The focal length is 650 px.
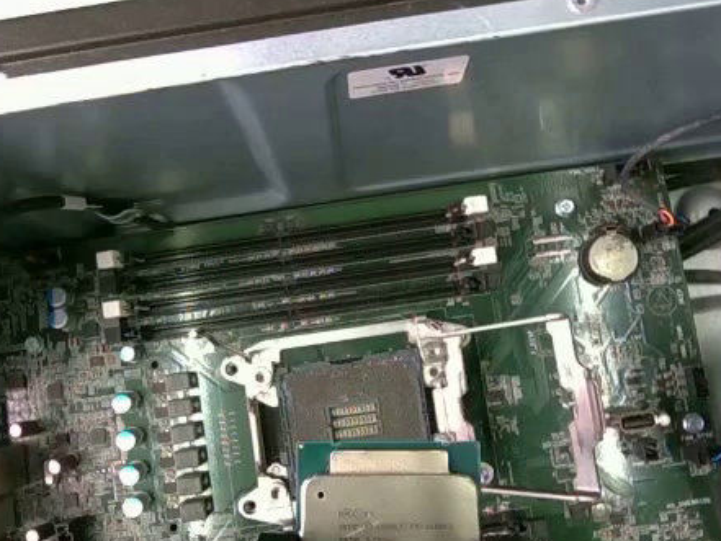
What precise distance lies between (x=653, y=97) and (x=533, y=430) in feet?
0.440

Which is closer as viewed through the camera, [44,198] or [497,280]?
[44,198]

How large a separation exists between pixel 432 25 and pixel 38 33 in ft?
0.253

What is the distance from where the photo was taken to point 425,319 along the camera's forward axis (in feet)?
0.863

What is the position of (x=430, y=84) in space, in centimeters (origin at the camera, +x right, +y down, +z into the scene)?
(1.8, -4.9, 17.1)

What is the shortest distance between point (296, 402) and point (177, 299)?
66 mm

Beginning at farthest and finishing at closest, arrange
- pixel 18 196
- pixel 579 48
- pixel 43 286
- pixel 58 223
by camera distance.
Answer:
pixel 43 286 → pixel 58 223 → pixel 18 196 → pixel 579 48

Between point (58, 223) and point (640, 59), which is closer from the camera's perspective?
point (640, 59)

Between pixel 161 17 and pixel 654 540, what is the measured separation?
0.257 metres

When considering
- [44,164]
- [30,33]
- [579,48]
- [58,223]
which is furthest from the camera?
[58,223]

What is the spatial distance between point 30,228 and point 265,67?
163 mm

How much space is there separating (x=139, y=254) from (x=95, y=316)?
32 mm

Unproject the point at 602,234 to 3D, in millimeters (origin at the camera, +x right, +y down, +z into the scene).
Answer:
(99, -15, 266)

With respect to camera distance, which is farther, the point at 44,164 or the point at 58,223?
the point at 58,223

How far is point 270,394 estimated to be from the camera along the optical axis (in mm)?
262

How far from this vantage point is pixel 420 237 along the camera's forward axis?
10.60 inches

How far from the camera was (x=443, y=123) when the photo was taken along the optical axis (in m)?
0.204

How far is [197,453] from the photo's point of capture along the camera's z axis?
255mm

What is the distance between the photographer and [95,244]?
0.892ft

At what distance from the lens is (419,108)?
18.8 cm

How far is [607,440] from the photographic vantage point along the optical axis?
0.856ft

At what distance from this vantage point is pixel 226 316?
267mm

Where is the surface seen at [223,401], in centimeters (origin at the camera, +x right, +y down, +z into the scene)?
(-5.7, 5.4, 26.3)
